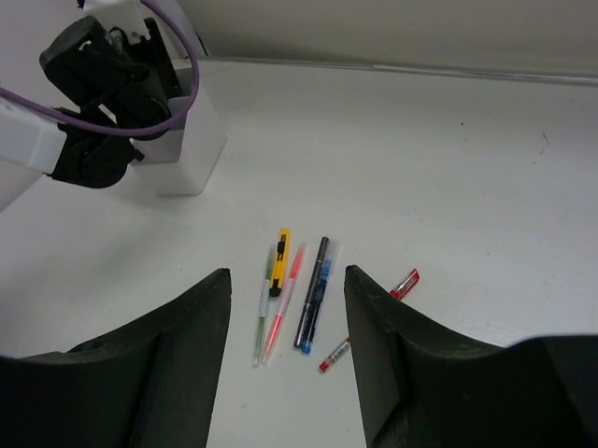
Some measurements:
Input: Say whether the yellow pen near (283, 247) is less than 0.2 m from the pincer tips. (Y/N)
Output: N.
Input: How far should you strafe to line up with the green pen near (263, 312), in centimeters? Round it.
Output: 4 left
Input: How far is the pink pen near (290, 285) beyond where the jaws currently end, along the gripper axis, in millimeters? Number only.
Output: 148
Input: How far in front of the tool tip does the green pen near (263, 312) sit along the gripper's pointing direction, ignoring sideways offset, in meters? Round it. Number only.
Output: 0.12
